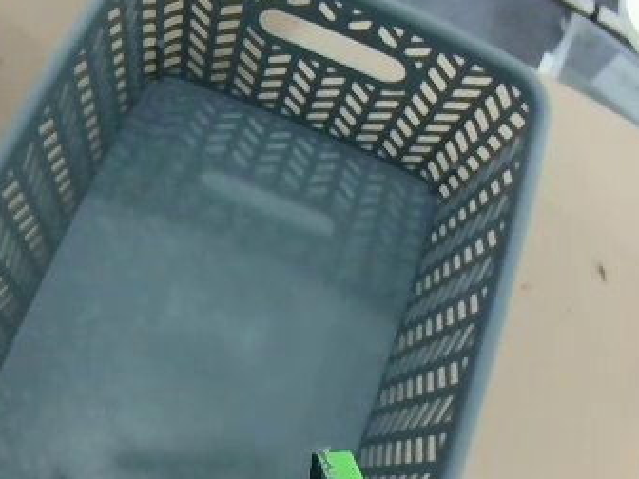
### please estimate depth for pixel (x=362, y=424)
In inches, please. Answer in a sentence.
It's about 15.3 inches away.

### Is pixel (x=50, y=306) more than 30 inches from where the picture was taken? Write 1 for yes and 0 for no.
0

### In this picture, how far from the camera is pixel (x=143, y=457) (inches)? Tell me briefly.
Close to 13.9 inches.

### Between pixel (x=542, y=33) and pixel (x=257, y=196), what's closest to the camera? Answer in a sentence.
Pixel (x=257, y=196) is in front.

